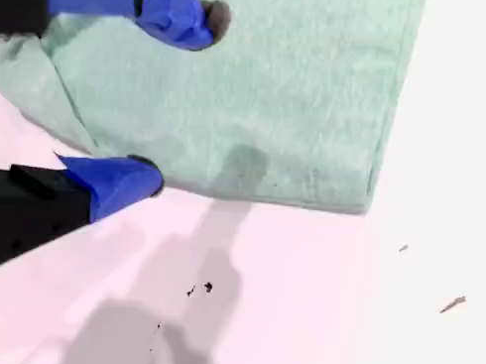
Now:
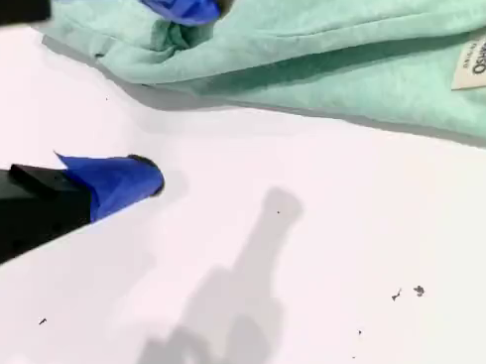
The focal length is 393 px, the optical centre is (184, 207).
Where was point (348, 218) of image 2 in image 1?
[154, 240]
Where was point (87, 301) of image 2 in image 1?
out of view
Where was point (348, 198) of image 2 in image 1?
[156, 222]
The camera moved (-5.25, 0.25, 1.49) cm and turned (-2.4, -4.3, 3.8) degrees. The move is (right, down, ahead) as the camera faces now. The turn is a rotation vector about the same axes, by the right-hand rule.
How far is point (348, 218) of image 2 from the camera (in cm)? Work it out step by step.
In image 1: (154, 240)
Lens distortion: small
Without the rotation = (154, 240) rotated by (2.4, 4.3, -3.8) degrees = (185, 224)
Disparity in x = 185 - 348 = -163 px
Pixels from centre = 185 - 184 = 1 px
Depth = (focal length * move right - pixels from centre * move ahead) / disparity = (393 * (-5.25) - 1 * 1.49) / (-163) = (-2063.25 - 1.49) / (-163) = -2064.74 / (-163) = 12.7 cm
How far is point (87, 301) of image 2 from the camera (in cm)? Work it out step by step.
In image 1: out of view, so can't triangulate
Estimated depth: about 18.6 cm
